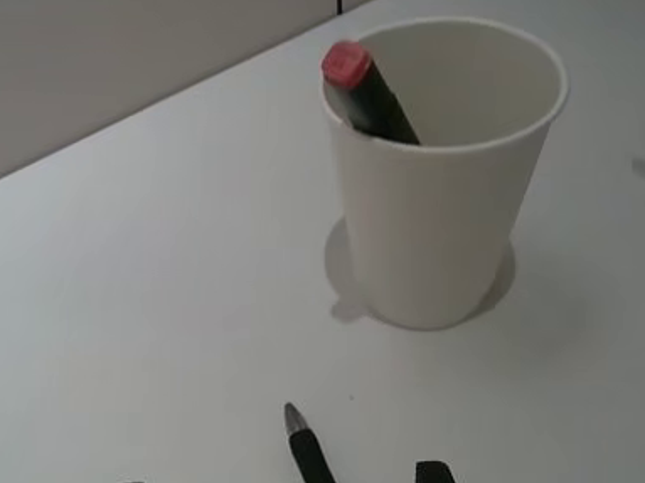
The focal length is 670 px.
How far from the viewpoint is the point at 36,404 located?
0.27 m

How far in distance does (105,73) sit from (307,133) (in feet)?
0.43

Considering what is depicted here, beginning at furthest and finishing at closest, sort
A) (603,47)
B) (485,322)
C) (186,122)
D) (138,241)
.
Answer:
(603,47) > (186,122) > (138,241) > (485,322)

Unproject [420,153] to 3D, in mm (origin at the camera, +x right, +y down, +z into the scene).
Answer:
(32, -29, 227)

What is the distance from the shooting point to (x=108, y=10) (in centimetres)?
38.6

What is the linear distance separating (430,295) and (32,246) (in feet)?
0.70

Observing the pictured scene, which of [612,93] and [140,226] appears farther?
[612,93]

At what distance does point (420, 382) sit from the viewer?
0.29 metres

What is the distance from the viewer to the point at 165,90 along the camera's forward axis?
17.35 inches

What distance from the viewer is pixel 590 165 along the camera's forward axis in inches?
15.54

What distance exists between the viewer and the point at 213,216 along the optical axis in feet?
1.21

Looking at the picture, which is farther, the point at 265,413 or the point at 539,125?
the point at 265,413

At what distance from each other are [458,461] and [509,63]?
15.6 centimetres

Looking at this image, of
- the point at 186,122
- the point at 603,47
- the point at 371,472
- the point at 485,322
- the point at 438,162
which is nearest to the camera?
the point at 438,162

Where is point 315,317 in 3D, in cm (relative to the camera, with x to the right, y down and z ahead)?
(-0.4, 3.6, 31.4)

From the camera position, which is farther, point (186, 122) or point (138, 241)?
point (186, 122)

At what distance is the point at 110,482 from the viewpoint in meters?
0.25

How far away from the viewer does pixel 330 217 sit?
1.192ft

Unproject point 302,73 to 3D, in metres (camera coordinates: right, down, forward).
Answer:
(-0.015, -0.116, 0.465)

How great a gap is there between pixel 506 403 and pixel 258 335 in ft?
0.36

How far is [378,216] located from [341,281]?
78 mm

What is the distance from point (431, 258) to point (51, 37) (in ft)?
0.84

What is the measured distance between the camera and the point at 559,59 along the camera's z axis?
247 mm
